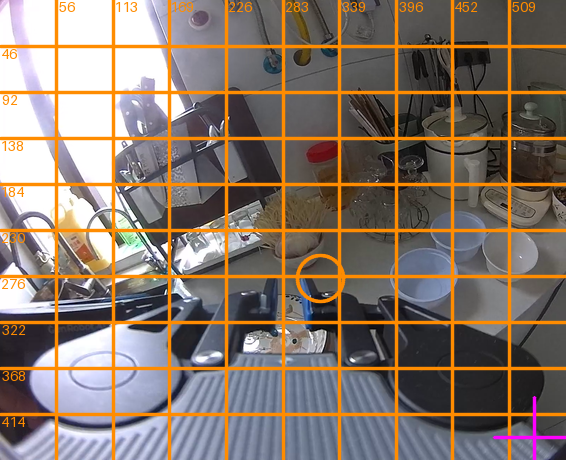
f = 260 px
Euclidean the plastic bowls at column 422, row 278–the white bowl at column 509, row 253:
19.8 cm
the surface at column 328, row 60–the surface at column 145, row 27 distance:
54.6 cm
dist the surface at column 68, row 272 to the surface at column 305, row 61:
104.1 cm
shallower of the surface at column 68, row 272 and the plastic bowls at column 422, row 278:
the plastic bowls at column 422, row 278
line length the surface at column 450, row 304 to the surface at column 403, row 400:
42.5 cm
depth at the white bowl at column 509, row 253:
36.8 cm
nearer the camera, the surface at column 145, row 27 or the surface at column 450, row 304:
the surface at column 450, row 304
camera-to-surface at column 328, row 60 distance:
60.2 cm
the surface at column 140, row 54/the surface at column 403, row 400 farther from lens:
the surface at column 140, row 54
